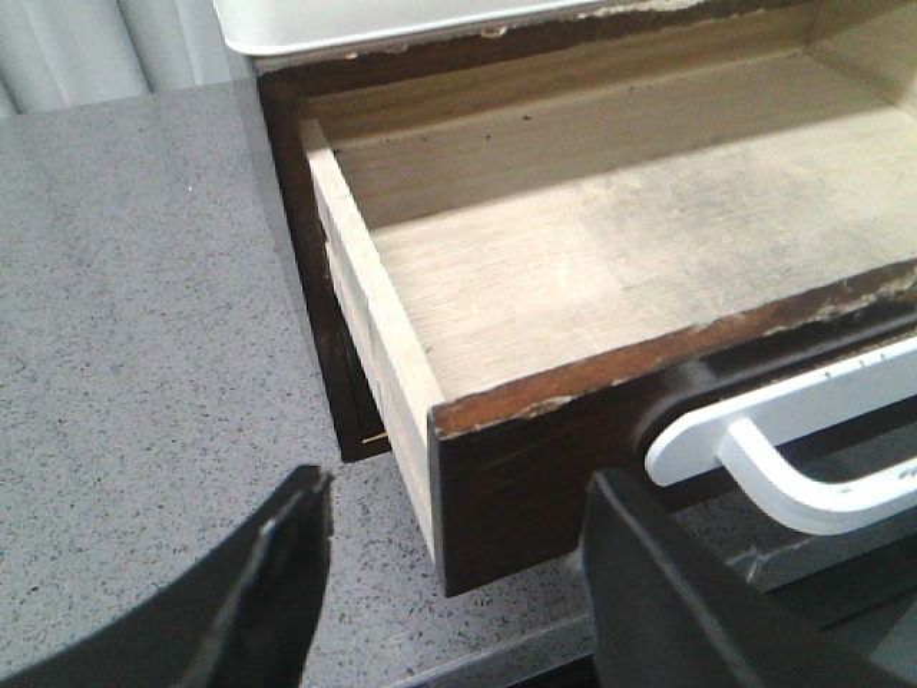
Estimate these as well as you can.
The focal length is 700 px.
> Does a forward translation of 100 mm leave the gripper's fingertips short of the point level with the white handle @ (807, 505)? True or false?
False
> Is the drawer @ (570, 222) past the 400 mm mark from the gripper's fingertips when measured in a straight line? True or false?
False
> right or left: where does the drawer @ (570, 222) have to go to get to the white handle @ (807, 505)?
Right
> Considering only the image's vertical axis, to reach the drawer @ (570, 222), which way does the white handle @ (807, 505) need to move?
Up
